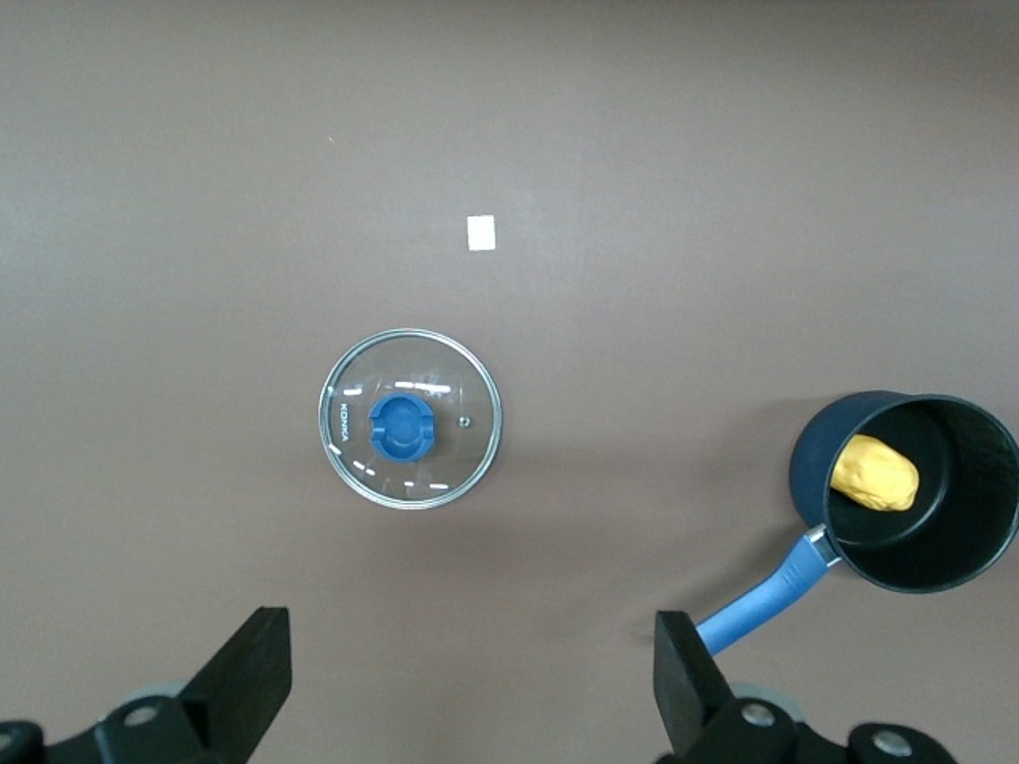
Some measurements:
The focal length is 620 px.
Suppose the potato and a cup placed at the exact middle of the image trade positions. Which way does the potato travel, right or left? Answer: left
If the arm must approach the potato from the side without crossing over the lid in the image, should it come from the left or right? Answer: right
